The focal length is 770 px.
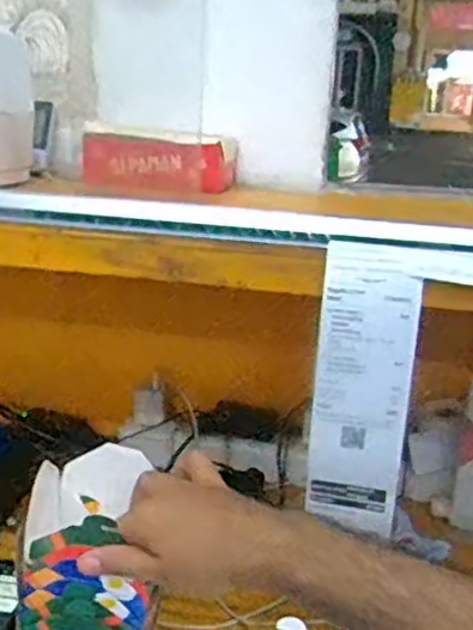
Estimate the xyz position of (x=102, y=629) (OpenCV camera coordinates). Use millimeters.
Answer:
(-106, 248, 587)

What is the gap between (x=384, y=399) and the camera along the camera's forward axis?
0.65m

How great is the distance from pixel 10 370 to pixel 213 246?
0.62 meters

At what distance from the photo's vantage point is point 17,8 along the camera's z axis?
1052 millimetres

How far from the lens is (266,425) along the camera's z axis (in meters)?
1.10

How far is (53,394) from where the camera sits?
119.3 cm

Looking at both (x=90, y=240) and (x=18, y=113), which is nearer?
(x=90, y=240)

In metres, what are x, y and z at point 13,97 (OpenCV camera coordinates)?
(-0.267, -0.258, 0.947)

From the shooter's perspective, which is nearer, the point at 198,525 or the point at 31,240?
the point at 198,525

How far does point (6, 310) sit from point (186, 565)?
719 mm

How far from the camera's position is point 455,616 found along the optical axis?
0.45m

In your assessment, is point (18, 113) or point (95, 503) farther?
point (18, 113)

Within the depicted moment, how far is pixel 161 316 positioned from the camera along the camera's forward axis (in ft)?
3.64

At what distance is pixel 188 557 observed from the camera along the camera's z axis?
0.51m

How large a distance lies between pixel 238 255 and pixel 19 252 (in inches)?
7.94

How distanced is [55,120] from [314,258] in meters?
0.55

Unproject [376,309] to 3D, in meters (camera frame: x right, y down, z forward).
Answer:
(0.114, -0.003, 0.635)

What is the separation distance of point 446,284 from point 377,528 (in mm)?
224

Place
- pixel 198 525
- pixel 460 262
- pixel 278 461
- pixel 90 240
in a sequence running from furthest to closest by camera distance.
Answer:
1. pixel 278 461
2. pixel 90 240
3. pixel 460 262
4. pixel 198 525

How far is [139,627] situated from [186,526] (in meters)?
0.13

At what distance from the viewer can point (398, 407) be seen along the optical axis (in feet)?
2.13

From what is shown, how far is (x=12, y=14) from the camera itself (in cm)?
105.7

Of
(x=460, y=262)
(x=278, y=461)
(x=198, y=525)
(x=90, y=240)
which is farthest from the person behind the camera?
(x=278, y=461)
